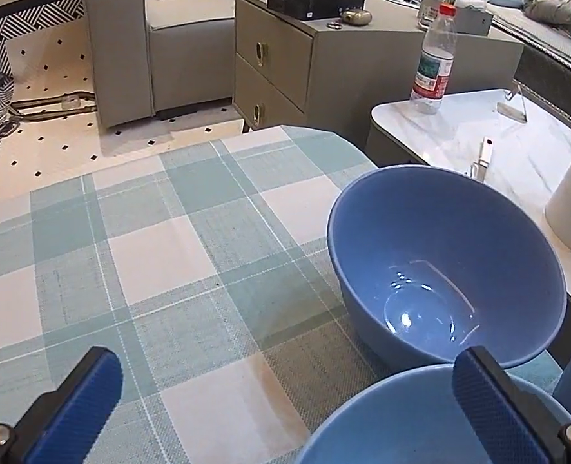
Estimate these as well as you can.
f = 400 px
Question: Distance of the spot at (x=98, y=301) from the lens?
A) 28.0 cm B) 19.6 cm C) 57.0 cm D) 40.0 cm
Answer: A)

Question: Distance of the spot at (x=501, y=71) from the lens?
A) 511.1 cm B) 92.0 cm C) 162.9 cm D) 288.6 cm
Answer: B)

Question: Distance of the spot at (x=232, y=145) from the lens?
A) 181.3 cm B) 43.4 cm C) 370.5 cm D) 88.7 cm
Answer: B)

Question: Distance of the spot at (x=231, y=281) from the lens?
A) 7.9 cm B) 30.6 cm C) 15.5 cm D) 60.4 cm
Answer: B)

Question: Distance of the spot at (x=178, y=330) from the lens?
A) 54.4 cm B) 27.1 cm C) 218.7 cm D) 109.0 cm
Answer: B)

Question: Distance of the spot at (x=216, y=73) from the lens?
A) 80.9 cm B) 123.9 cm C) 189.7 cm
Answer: B)

